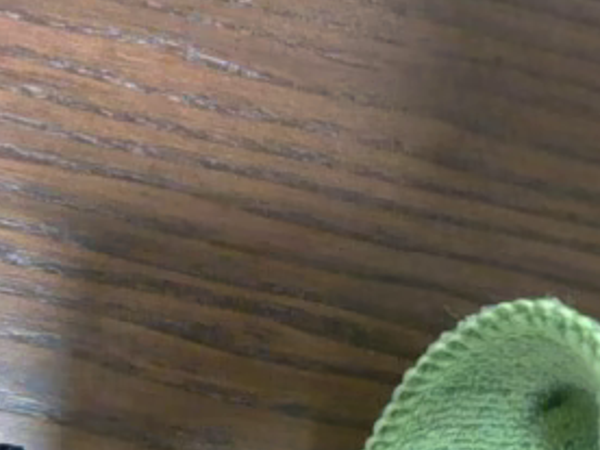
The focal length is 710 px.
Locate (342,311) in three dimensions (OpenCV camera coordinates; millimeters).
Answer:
(8, 16, 127)

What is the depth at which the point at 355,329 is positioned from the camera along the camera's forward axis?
0.13m

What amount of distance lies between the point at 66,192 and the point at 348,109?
0.172ft

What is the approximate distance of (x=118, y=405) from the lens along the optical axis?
12.2 centimetres

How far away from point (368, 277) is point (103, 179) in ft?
0.16

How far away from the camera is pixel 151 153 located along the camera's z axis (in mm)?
127

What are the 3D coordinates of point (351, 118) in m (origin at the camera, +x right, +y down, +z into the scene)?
(0.010, -0.020, 0.131)

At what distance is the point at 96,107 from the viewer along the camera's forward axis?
0.418 ft

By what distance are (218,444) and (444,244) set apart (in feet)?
0.18

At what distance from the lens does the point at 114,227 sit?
0.13m

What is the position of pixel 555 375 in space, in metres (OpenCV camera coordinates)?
(0.043, 0.025, 0.117)

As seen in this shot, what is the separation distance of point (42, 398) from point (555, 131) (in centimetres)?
10.5

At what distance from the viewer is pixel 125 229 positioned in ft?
0.41

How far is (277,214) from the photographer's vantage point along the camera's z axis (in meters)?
0.13

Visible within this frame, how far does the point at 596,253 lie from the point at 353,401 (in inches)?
2.16

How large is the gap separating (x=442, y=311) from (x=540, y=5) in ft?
0.21

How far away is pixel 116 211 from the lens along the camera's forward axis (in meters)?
0.13

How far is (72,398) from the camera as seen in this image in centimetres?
12.2
